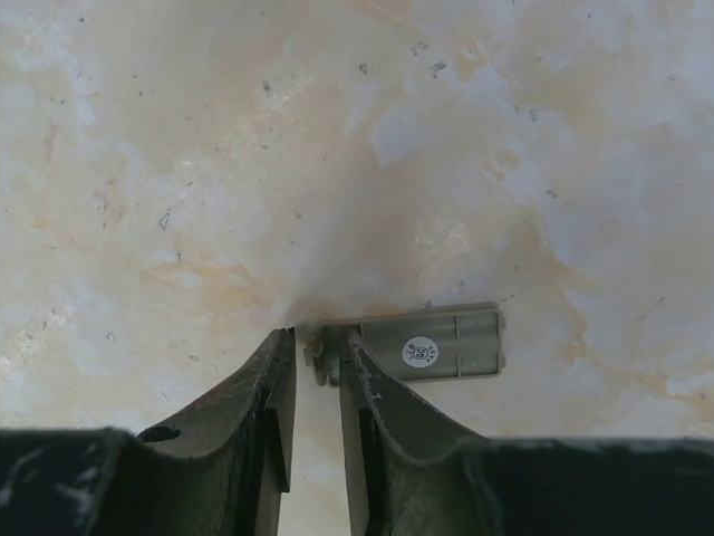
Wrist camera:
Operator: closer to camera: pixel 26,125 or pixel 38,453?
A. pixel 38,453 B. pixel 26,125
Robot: A. pixel 38,453
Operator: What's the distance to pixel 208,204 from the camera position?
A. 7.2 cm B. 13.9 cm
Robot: B. 13.9 cm
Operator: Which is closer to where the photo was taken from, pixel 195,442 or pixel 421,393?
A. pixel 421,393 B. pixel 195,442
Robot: B. pixel 195,442
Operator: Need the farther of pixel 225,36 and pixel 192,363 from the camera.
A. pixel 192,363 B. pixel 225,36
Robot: A. pixel 192,363
